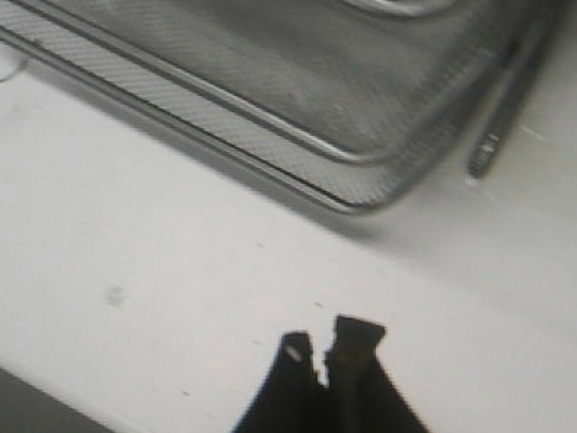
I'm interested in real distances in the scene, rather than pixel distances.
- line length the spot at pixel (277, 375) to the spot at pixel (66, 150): 29.6 centimeters
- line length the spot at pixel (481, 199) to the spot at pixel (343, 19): 11.5 centimeters
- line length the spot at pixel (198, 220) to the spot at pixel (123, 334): 6.3 centimeters
